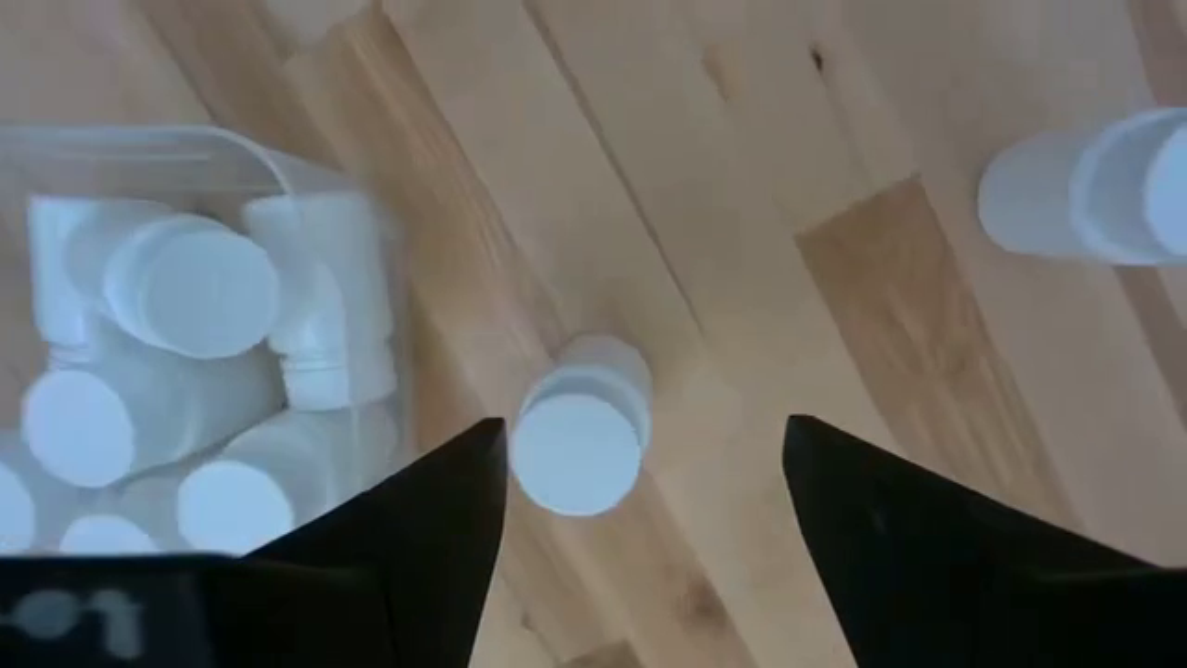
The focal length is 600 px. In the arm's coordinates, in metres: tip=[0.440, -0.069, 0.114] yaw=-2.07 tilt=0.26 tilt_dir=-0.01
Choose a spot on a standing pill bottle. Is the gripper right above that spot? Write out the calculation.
Standing pill bottle: at (579, 442)
Where the gripper would land: (665, 353)
Gap right in the image ≈ -0.022 m
Gap up in the image ≈ -0.014 m
Image right, in the arm's axes = (cos(yaw), sin(yaw)) = (cos(-2.07), sin(-2.07)) = (-0.479, -0.878)
Image up, in the arm's axes = (-sin(yaw), cos(yaw)) = (0.878, -0.479)
Move = gap right × image right + gap up × image up = -0.022 × (-0.479, -0.878) + (-0.014) × (0.878, -0.479) = (-0.002, 0.026) m
Goal = tip + move = (0.440, -0.069) + (-0.002, 0.026) = (0.438, -0.043) m
Length of the move = √((-0.002)² + 0.026²) = 0.026 m
Lined up (within 0.02 m)? 0.026 ≥ 0.02, so no
